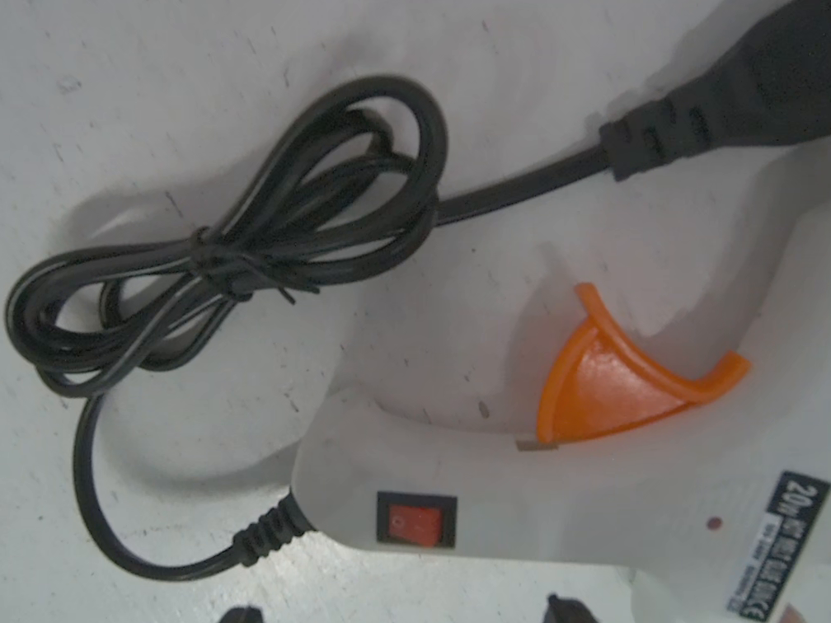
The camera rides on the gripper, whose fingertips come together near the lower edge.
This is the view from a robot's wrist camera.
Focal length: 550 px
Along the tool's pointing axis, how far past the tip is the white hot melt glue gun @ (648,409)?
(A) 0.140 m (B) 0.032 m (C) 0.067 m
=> B
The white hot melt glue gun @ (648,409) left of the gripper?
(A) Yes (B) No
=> B
